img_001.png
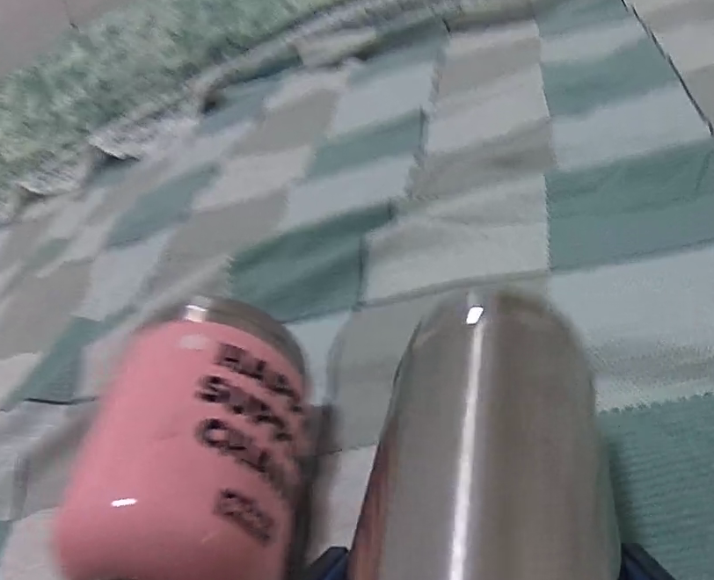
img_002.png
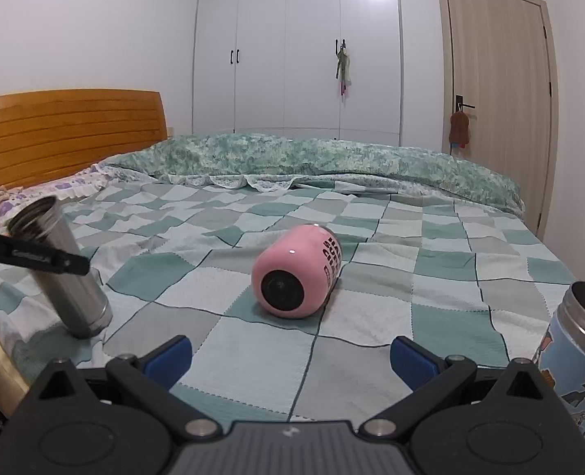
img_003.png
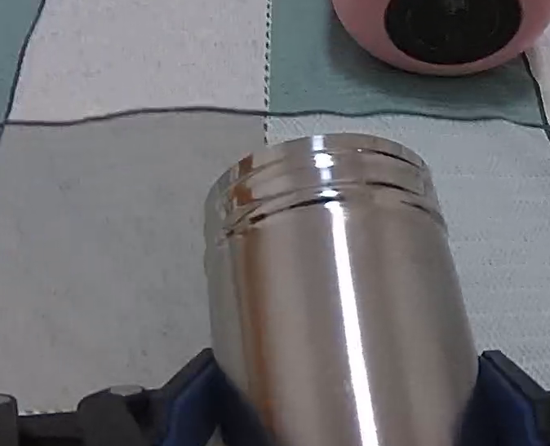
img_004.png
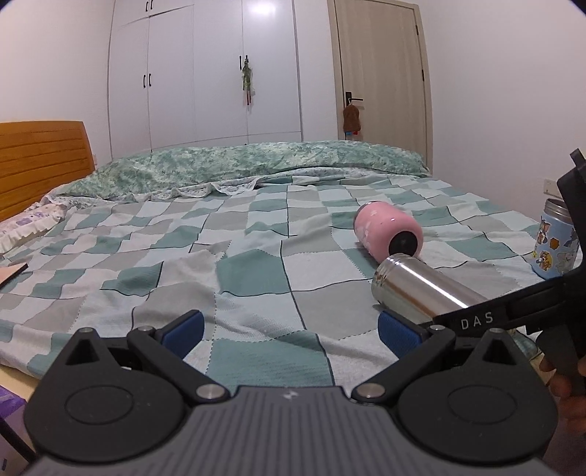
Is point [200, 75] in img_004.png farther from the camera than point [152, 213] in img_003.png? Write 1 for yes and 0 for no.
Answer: 1
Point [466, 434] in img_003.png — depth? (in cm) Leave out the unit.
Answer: 10.6
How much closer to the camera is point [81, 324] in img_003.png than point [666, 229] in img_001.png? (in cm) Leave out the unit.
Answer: 11.1
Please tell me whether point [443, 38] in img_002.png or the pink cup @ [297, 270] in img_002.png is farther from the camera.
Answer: point [443, 38] in img_002.png
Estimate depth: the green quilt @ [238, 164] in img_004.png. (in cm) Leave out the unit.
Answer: 103.6
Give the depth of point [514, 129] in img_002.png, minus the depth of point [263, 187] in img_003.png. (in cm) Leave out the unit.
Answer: 145.7
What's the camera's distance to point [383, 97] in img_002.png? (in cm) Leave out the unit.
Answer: 186.0
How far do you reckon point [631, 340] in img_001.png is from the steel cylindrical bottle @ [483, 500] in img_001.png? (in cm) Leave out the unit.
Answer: 15.7
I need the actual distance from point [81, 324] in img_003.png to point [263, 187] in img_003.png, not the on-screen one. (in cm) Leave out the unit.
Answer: 7.7
